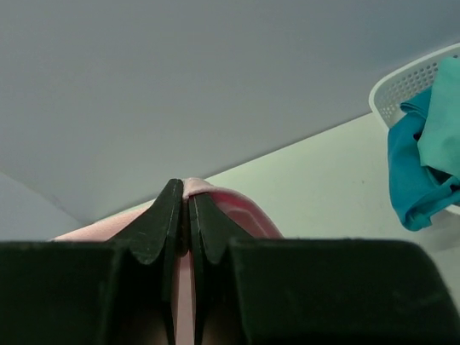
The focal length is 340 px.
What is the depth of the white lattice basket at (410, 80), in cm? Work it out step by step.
Actual span ≈ 18.1 cm
Edge pixels: (375, 114), (440, 49)
Span in the image = √((440 - 375)² + (114 - 49)²) = 92 px
Distance = focal length · actual span / span in the image = 340 · 18.1 / 92 = 66.9 cm
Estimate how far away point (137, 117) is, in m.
0.818
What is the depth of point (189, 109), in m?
0.790
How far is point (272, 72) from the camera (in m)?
0.709
